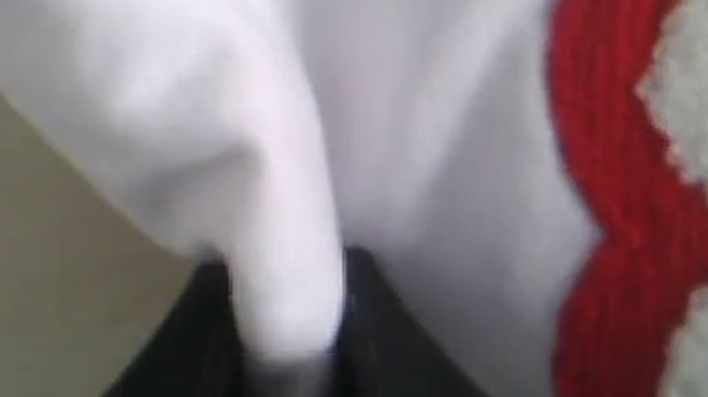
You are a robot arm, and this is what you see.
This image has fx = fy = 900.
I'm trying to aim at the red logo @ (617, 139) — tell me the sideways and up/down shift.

4.1 cm to the right, 2.5 cm up

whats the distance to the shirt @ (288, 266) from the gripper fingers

2.1 cm

